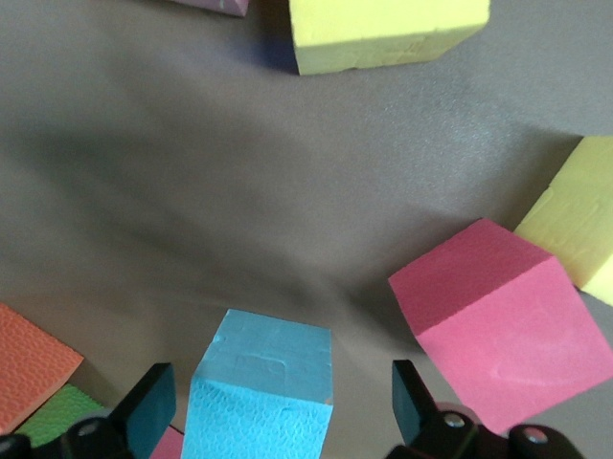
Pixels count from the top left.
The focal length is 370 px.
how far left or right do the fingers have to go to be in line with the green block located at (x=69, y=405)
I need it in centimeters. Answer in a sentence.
Lining my fingers up with the green block located at (x=69, y=405) takes a sideways move of 12.5 centimeters left.
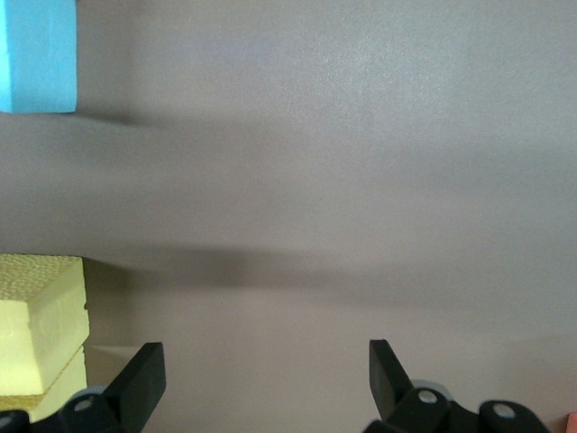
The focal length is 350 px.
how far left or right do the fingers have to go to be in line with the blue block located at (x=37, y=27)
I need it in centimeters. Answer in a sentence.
Lining my fingers up with the blue block located at (x=37, y=27) takes a sideways move of 10.7 centimeters left.
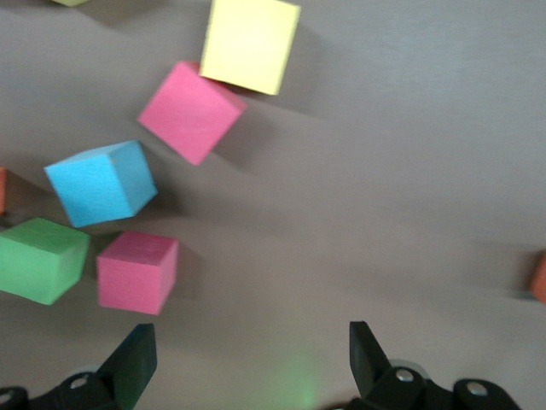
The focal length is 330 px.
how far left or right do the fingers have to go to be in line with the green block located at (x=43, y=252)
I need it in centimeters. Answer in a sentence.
Lining my fingers up with the green block located at (x=43, y=252) takes a sideways move of 20.8 centimeters left.
